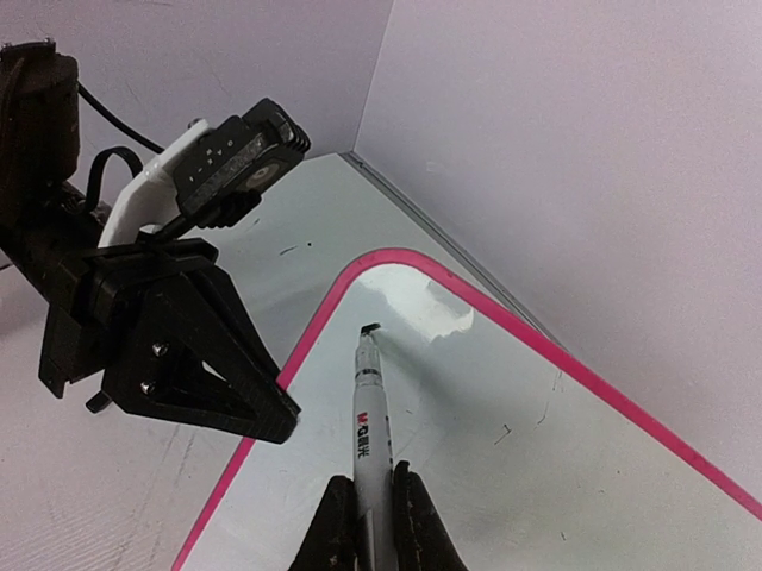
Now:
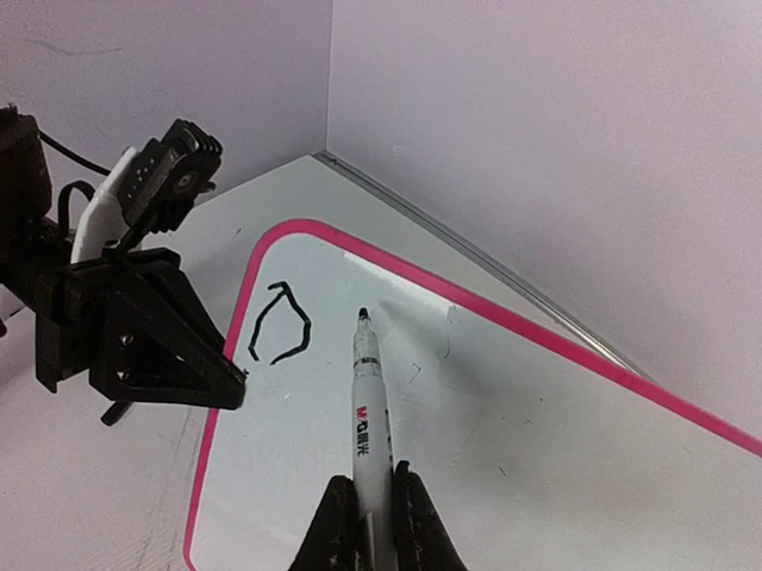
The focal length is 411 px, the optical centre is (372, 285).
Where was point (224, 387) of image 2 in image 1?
[273, 419]
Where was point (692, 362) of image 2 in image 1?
[688, 425]
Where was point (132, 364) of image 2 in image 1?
[160, 376]
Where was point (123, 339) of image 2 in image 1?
[156, 349]
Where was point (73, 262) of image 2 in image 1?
[102, 246]
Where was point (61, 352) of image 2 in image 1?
[78, 356]
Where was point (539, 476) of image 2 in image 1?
[596, 541]
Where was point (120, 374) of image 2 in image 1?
[145, 386]
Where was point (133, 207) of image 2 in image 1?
[195, 194]
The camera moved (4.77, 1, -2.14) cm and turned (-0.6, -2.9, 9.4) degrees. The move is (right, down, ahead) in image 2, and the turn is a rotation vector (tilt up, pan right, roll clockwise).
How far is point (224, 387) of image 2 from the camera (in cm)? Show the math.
In image 1: (273, 419)
Lens distortion: too large to triangulate
Depth ≈ 18.2 cm
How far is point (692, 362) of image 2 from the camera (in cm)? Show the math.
In image 1: (688, 425)
Lens distortion: too large to triangulate
Depth ≈ 38.6 cm
